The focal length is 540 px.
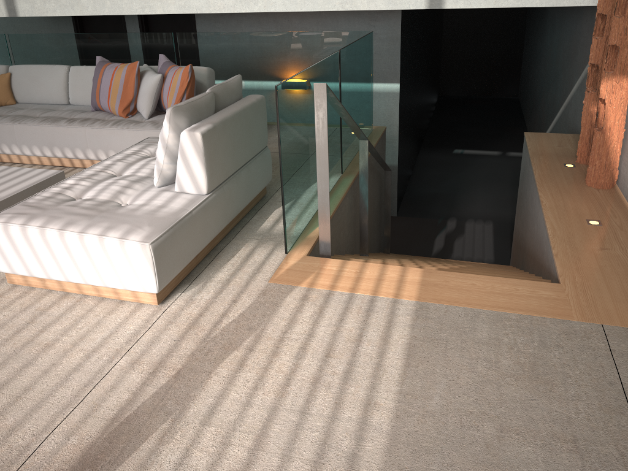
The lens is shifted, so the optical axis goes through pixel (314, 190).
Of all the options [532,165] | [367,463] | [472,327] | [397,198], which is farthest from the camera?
[397,198]

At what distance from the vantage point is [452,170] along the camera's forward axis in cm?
870

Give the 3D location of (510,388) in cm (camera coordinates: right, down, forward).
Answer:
(75, 76, 208)

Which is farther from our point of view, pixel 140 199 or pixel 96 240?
pixel 140 199

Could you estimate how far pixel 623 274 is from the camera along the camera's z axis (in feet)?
9.24

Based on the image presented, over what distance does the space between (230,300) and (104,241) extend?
2.20ft

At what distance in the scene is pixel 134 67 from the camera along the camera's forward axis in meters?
4.71

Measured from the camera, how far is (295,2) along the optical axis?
485 cm

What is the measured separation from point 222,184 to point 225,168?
3.9 inches

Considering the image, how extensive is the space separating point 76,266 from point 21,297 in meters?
0.42

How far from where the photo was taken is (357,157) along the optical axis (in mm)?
4747

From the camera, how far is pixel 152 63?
238 inches

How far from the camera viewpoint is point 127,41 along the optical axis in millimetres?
6031

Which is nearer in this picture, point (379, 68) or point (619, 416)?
point (619, 416)

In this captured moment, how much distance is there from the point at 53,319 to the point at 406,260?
2672mm

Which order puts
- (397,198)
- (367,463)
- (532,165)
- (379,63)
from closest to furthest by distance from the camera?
(367,463), (532,165), (379,63), (397,198)

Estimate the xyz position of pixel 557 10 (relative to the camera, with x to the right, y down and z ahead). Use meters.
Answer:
(3.49, -2.58, 7.77)

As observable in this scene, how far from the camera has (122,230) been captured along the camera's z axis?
261 cm

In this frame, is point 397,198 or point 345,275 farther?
point 397,198

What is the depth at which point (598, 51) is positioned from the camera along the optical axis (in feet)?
13.3

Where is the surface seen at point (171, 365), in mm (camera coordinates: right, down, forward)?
(-598, 738, 2275)

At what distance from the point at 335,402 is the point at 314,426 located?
137 mm

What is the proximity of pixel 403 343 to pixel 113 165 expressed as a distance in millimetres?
2190
